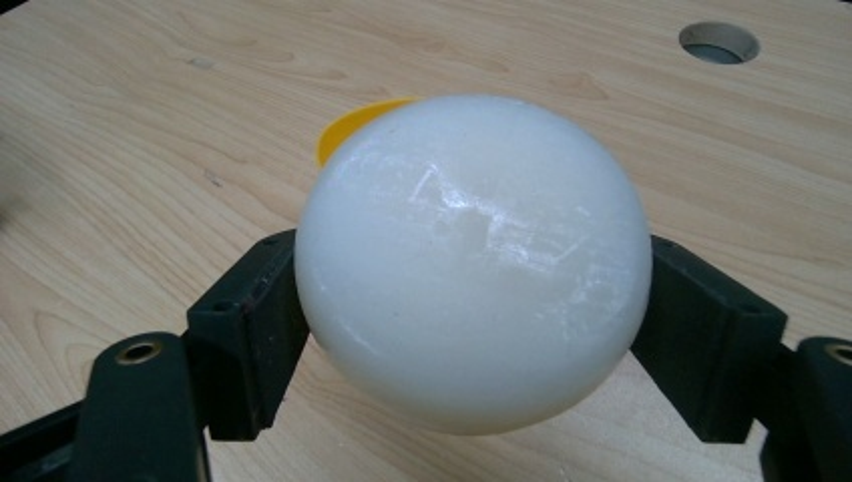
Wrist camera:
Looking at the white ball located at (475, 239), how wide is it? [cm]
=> 6
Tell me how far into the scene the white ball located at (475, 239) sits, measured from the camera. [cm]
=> 7
